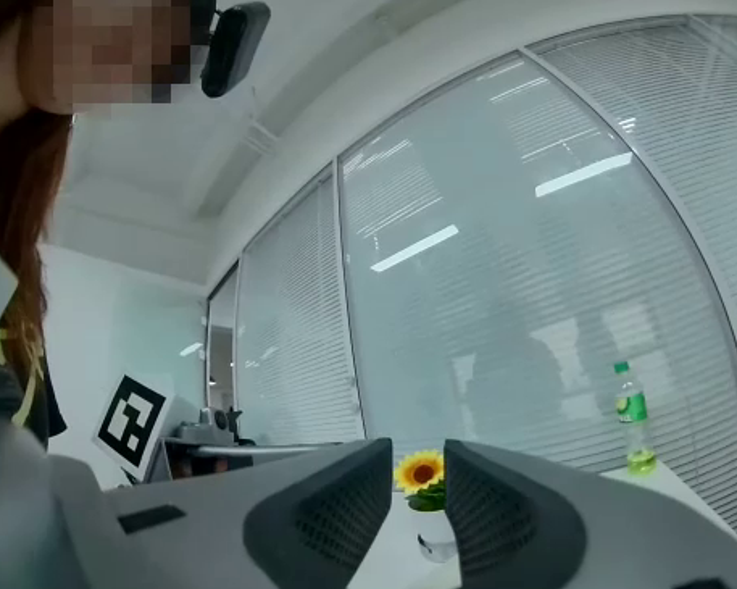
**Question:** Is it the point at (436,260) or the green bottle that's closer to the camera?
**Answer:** the green bottle

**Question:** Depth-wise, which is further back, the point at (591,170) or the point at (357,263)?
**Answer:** the point at (357,263)

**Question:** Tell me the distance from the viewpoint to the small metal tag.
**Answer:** I don't see a small metal tag.

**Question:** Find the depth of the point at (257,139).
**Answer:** 80.8 inches

